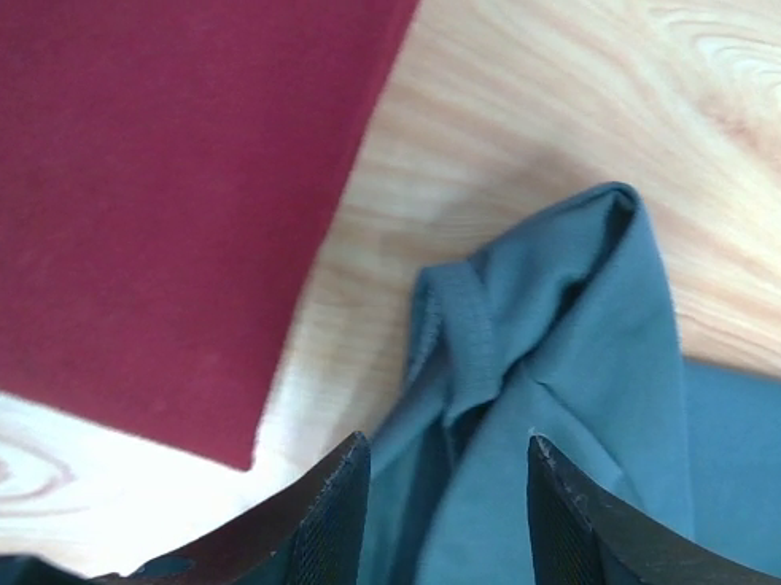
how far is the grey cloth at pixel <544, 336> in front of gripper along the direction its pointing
2.0 in

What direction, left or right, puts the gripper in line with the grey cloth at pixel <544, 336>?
right

